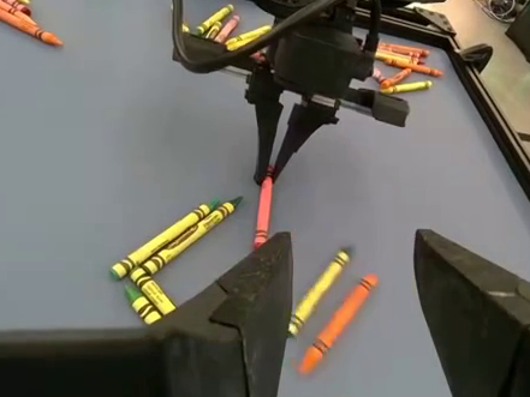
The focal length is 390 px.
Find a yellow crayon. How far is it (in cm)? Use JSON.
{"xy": [124, 266], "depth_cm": 24.4}
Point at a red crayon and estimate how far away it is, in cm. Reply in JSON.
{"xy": [265, 193], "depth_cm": 31.7}
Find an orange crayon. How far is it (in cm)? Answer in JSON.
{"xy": [28, 28], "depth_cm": 35.2}
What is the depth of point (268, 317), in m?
0.079
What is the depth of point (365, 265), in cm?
31.1
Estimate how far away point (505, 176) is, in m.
0.449
